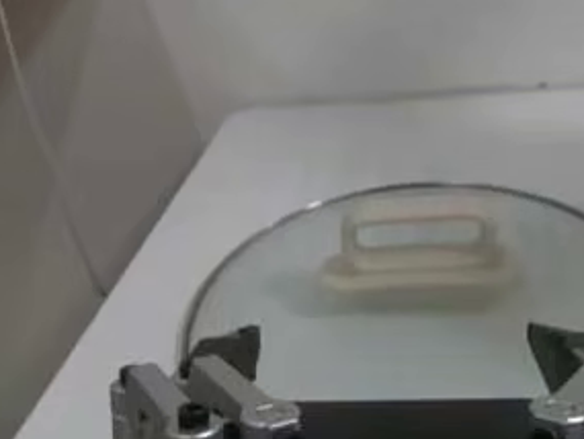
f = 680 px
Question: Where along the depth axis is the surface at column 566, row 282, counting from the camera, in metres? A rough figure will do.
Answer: I'd say 0.40 m.

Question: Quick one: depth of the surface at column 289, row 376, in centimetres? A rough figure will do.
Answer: About 38 cm from the camera.

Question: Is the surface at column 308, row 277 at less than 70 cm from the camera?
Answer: Yes

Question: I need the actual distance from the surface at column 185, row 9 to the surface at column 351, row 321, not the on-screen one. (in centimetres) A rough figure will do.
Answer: The distance is about 43 cm.

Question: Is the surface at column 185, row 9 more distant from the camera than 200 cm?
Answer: No

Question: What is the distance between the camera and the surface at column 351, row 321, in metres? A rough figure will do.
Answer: It's about 0.40 m away.

